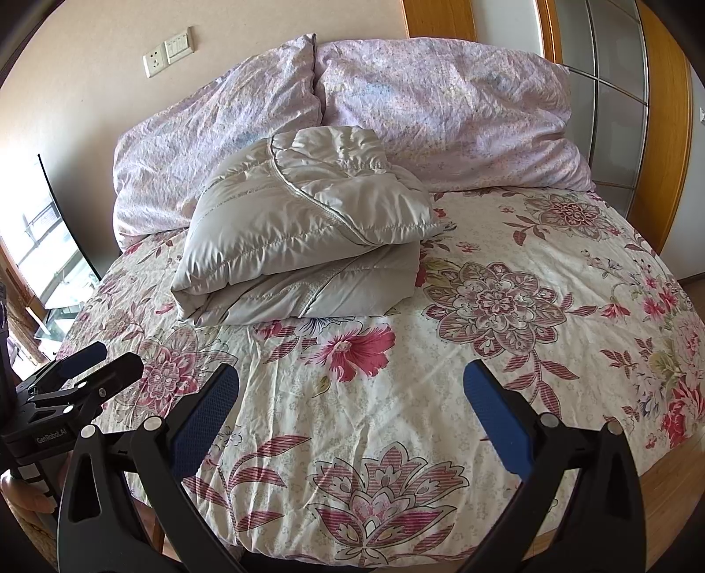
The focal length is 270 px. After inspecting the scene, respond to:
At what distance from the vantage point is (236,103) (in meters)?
0.413

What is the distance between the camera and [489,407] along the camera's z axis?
0.080 metres

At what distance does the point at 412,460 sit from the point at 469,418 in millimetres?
53

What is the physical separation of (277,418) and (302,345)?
2.98 inches

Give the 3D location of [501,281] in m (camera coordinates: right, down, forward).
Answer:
(0.165, -0.005, 0.268)

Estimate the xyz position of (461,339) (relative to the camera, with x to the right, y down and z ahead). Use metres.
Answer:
(0.099, 0.047, 0.226)

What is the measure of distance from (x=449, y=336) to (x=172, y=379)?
290mm

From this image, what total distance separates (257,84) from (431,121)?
34.5cm

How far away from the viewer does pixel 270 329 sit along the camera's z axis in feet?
0.893

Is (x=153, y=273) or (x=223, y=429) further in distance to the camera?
(x=153, y=273)

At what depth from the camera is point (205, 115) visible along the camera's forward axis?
0.422m

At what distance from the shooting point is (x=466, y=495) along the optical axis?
0.434 feet

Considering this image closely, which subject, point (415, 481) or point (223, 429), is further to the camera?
point (223, 429)

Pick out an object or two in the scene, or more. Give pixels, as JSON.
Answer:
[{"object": "window", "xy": [40, 256]}]

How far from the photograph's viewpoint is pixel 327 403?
204 mm

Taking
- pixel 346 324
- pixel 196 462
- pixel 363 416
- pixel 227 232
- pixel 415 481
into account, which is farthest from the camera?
pixel 346 324

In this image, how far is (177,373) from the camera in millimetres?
242

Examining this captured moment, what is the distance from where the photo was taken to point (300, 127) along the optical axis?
43.7 centimetres
